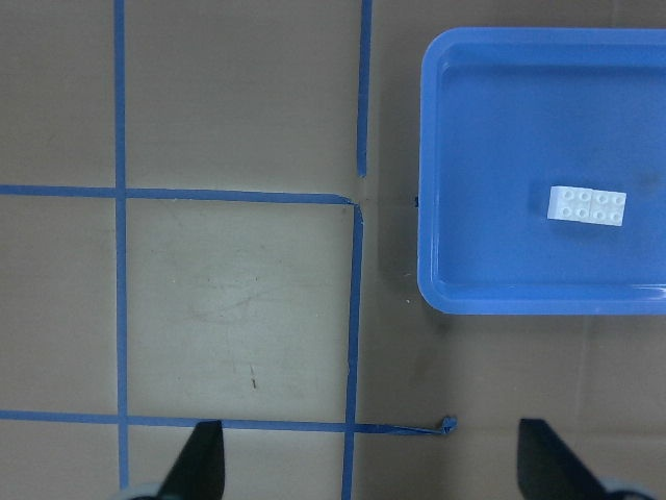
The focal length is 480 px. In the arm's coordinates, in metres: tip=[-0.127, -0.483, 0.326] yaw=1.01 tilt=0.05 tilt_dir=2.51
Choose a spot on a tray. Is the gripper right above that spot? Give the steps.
Tray: pixel (437, 293)
Going straight down, the gripper lands at: (349, 288)
Gap right in the image ≈ 0.084 m
Gap up in the image ≈ -0.002 m
Image right, in the arm's axes = (cos(yaw), sin(yaw)) = (cos(1.01), sin(1.01)) = (0.532, 0.847)
Image up, in the arm's axes = (-sin(yaw), cos(yaw)) = (-0.847, 0.532)
Move = gap right × image right + gap up × image up = 0.084 × (0.532, 0.847) + (-0.002) × (-0.847, 0.532) = (0.046, 0.070) m
Target = tip + move = (-0.127, -0.483) + (0.046, 0.070) = (-0.081, -0.413) m
Distance to move = √(0.046² + 0.070²) = 0.084 m
Lined up (within 0.02 m)? 0.084 ≥ 0.02, so no
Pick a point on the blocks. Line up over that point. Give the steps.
Blocks: pixel (588, 204)
Going straight down, the gripper lands at: (349, 288)
Gap right in the image ≈ 0.230 m
Gap up in the image ≈ 0.081 m
Image right, in the arm's axes = (cos(yaw), sin(yaw)) = (cos(1.01), sin(1.01)) = (0.532, 0.847)
Image up, in the arm's axes = (-sin(yaw), cos(yaw)) = (-0.847, 0.532)
Move = gap right × image right + gap up × image up = 0.230 × (0.532, 0.847) + 0.081 × (-0.847, 0.532) = (0.054, 0.238) m
Target = tip + move = (-0.127, -0.483) + (0.054, 0.238) = (-0.073, -0.245) m
Distance to move = √(0.054² + 0.238²) = 0.244 m
Lined up to begin with (within 0.02 m)? 0.244 ≥ 0.02, so no
